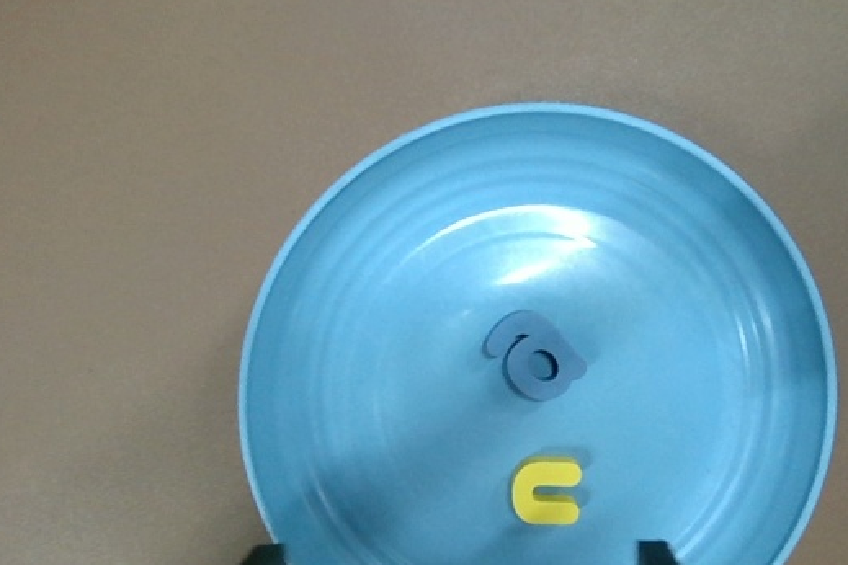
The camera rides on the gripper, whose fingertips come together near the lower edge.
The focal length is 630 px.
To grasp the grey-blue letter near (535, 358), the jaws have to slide right.
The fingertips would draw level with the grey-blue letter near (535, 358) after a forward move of 2.5 inches.
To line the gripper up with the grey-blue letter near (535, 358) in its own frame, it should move 0.9 inches to the right and 1.6 inches up.
